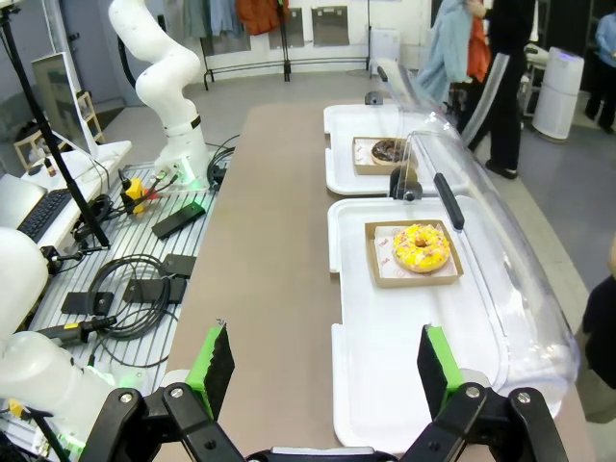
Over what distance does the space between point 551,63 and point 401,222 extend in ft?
10.042

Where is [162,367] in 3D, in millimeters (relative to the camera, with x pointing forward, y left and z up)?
(614, 287, -251)

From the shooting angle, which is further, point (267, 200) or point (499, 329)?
point (267, 200)

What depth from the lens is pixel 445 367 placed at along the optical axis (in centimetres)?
10.5

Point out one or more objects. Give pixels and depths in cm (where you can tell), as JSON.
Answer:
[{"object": "yellow-frosted donut", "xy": [421, 246], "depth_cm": 55.8}, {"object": "chocolate donut", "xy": [390, 150]}, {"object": "bench", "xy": [126, 270], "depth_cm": 79.3}]

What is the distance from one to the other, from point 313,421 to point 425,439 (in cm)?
36.6

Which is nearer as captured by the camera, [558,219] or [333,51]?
[558,219]

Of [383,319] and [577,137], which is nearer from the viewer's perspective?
[383,319]

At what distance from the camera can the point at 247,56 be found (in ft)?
11.925

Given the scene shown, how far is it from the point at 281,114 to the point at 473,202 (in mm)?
819

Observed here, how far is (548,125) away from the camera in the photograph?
2.631m

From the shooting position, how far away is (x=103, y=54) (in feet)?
10.793

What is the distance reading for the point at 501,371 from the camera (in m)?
0.246

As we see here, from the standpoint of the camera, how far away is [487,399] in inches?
3.49

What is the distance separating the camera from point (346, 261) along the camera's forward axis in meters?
0.572

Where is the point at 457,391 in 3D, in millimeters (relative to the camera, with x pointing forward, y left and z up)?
(92, -45, -46)

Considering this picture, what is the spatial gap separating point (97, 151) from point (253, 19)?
9.510ft

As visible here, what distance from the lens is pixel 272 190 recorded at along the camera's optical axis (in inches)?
29.68
